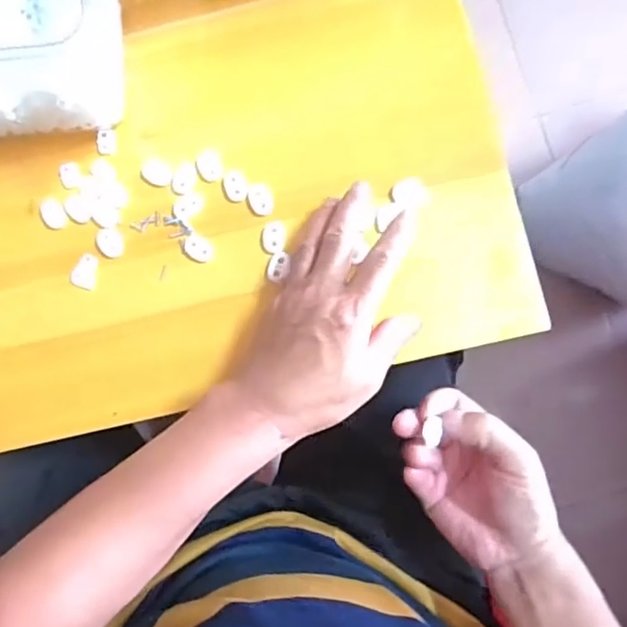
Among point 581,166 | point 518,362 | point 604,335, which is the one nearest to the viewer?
point 581,166

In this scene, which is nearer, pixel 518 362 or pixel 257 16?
pixel 257 16

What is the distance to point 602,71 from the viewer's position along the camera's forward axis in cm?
128.0

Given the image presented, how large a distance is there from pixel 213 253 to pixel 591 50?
118.6 centimetres

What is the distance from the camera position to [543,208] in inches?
36.87

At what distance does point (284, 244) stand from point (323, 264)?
0.211 feet

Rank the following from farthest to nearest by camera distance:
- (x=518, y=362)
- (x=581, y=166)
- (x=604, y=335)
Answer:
1. (x=518, y=362)
2. (x=604, y=335)
3. (x=581, y=166)

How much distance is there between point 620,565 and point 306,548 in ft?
2.465

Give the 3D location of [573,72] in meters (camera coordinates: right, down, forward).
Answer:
(0.534, -0.498, 1.306)

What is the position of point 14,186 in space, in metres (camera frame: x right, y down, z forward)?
(-0.233, -0.098, 0.431)

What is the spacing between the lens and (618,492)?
0.975 meters

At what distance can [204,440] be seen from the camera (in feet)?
1.142

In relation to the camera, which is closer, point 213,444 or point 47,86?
point 213,444

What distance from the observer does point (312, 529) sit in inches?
18.83

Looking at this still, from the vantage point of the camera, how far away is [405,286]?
17.95 inches

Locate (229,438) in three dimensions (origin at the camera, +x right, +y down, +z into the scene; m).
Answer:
(-0.052, 0.077, 0.346)

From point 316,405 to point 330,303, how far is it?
0.063 meters

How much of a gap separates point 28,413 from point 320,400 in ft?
0.746

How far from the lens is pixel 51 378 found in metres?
0.419

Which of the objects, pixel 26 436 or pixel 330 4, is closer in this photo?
pixel 26 436

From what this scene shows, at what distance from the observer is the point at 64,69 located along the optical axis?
1.417 ft

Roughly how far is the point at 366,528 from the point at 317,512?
42mm

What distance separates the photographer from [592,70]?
1.291m
